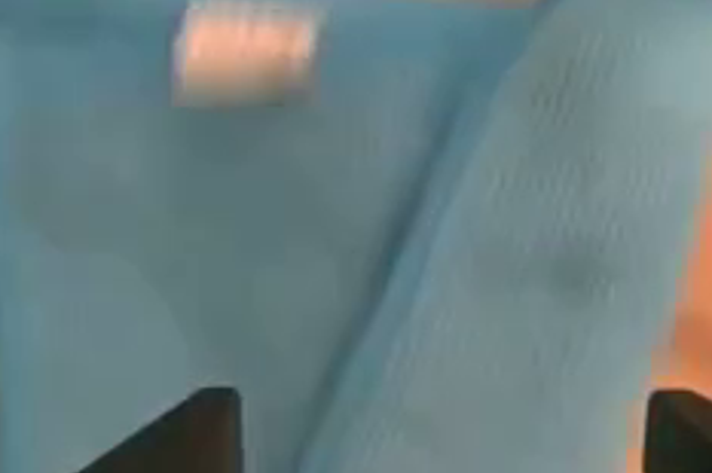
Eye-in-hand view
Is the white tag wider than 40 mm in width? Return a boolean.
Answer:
false
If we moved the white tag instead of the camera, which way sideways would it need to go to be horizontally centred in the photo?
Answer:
right
